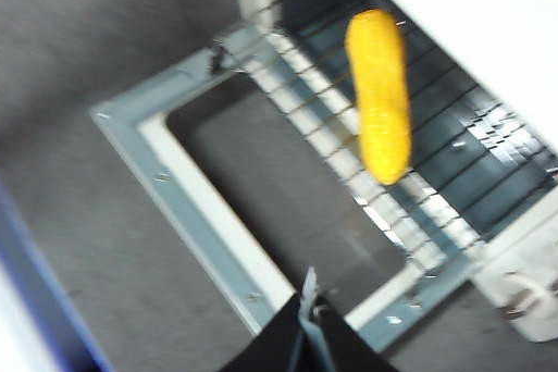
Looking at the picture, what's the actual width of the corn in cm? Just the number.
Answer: 3.7
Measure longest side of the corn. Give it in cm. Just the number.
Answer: 12.8
